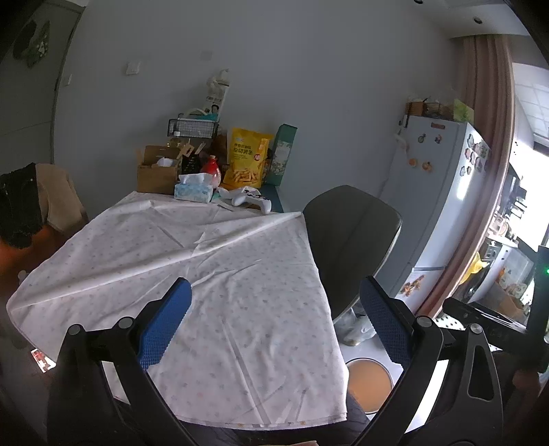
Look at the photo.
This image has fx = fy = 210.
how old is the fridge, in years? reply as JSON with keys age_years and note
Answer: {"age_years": null, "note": "can't tell the fridge's age from a photo"}
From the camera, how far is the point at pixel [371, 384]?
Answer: That's 585 millimetres.
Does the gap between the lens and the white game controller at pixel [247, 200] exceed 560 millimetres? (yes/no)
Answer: yes
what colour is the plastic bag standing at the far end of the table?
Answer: Mostly yellow
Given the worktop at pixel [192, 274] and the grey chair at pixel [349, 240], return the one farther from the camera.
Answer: The more distant is the grey chair.
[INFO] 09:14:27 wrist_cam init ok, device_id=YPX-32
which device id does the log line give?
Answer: The device id in the log is YPX-32.
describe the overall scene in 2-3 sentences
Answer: A long table with a pale cover runs away from the camera, mostly clear except for a cluster of boxes, bags and other items at its far end. A dark-backed chair stands on the right side, with a tall fridge and a curtain behind it. Dark gripper parts show along the bottom of the frame.
